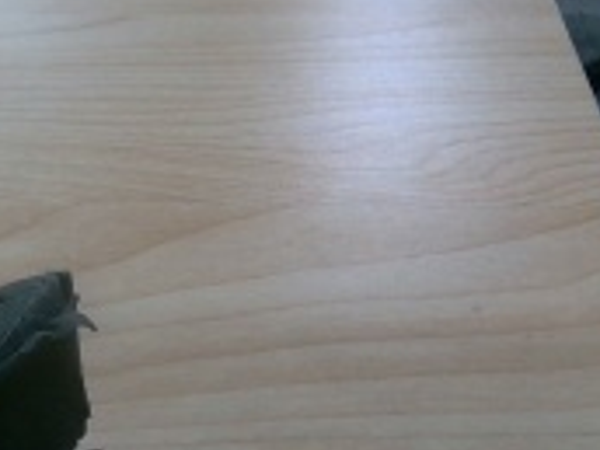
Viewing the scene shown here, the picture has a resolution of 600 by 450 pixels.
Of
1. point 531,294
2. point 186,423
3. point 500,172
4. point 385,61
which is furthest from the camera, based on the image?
point 385,61

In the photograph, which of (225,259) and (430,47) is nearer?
(225,259)

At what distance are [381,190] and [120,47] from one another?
0.11 metres

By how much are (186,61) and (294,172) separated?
6.6cm

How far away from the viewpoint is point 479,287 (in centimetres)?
16.9

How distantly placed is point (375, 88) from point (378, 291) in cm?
8.1

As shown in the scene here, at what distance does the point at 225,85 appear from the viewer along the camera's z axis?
23.1 cm

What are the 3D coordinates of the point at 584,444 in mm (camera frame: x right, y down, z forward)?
(53, 41, 139)

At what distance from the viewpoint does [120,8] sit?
269mm

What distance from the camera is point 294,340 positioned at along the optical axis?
159 mm

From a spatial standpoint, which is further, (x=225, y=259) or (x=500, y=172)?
(x=500, y=172)

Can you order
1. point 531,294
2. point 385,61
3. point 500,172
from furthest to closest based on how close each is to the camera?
point 385,61 > point 500,172 > point 531,294

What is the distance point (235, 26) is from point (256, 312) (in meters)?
0.13

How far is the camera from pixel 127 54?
0.25 m

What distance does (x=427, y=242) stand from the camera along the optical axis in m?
0.18

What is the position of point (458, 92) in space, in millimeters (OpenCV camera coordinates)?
(47, -39, 226)

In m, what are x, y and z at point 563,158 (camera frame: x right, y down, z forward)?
(0.070, -0.018, 0.202)

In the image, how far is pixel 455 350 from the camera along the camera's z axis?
6.15 inches

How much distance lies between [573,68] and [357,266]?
4.31 inches

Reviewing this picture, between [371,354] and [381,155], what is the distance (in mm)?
67

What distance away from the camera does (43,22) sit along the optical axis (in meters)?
0.26

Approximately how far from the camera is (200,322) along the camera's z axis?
0.535 feet

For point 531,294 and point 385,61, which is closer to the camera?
point 531,294
